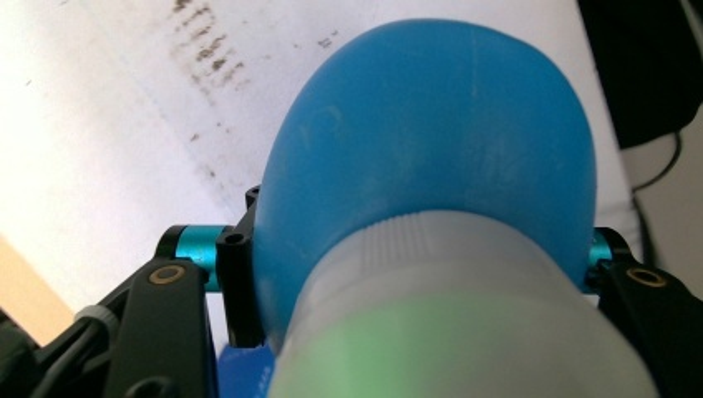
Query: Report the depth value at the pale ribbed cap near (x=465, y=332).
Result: 5cm.
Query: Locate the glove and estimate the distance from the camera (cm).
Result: No glove in view.
